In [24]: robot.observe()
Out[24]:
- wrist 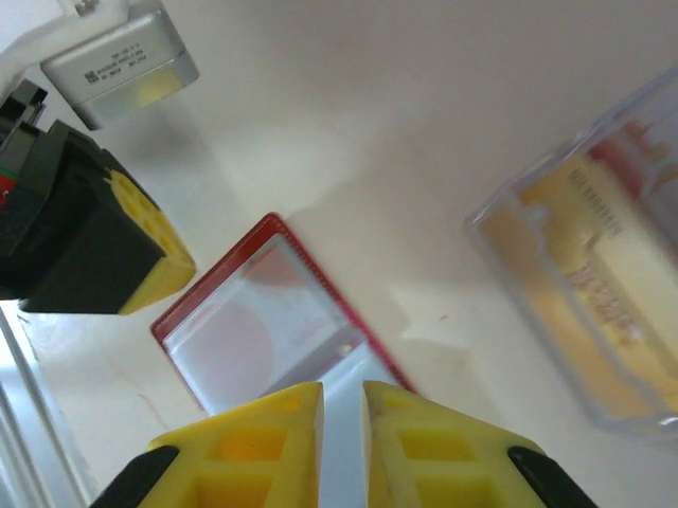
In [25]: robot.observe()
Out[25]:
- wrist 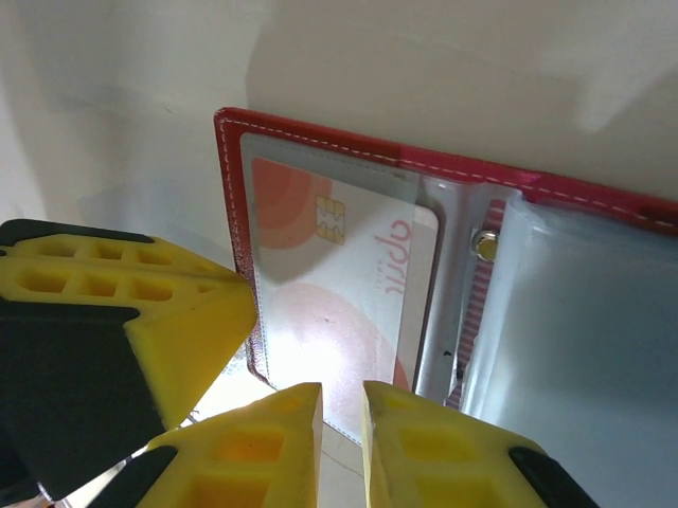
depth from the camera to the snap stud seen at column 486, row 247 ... 3.1 inches
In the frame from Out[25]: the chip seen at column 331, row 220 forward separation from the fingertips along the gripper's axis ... 0.9 inches
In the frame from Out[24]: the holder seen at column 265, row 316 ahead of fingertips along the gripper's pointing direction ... 4.2 inches
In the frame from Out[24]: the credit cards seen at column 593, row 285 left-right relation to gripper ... right
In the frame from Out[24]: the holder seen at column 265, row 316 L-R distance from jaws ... left: 1.5 inches
